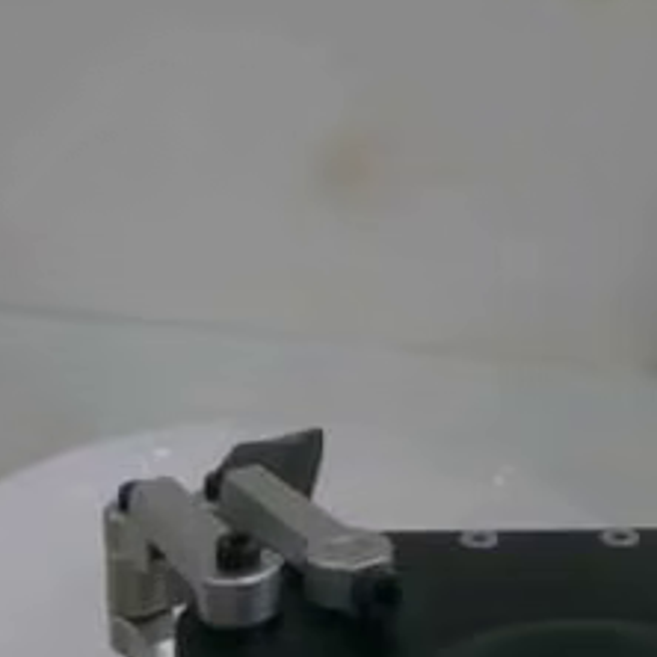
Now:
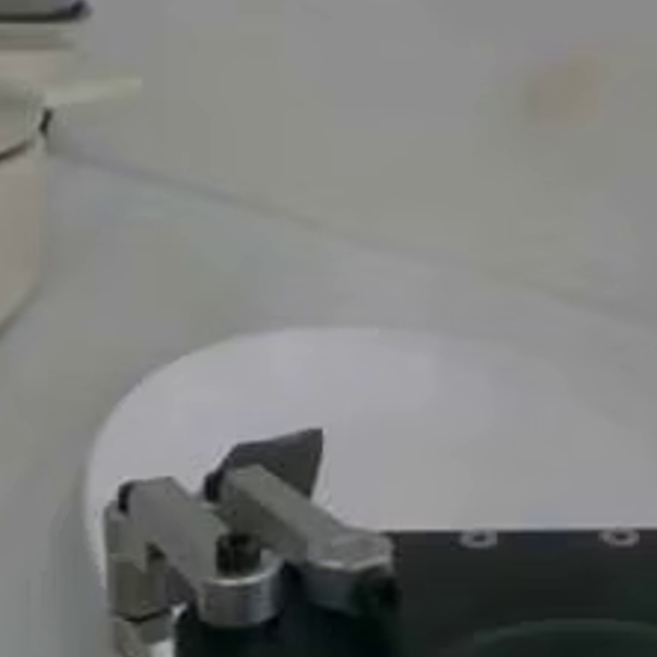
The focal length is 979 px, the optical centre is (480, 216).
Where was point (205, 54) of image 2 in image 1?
[5, 175]
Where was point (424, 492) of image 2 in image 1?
hidden
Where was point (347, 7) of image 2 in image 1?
[137, 108]
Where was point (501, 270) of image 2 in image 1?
[331, 333]
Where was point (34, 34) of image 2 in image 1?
out of view
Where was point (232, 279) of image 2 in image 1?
[49, 396]
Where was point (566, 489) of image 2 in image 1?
hidden
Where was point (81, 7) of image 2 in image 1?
out of view
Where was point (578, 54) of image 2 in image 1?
[366, 119]
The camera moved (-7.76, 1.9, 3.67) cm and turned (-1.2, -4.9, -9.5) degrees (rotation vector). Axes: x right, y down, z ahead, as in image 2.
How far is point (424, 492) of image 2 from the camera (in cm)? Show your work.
Same point in image 1: hidden, so can't triangulate
Depth by eye ≈ 39.9 cm
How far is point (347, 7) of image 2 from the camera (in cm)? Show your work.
Same point in image 1: (137, 108)
Lens distortion: small
Without the rotation = (137, 108) rotated by (1.2, 4.9, 9.5) degrees = (251, 43)
Shift in x = 251 - 347 = -96 px
Pixels from centre = 251 - 480 = -229 px
Depth = (focal length · move right - pixels from centre · move ahead) / shift = (979 · (-7.76) - (-229) · 3.67) / (-96) = (-7597.04 - (-840.43)) / (-96) = -6756.61 / (-96) = 70.4 cm
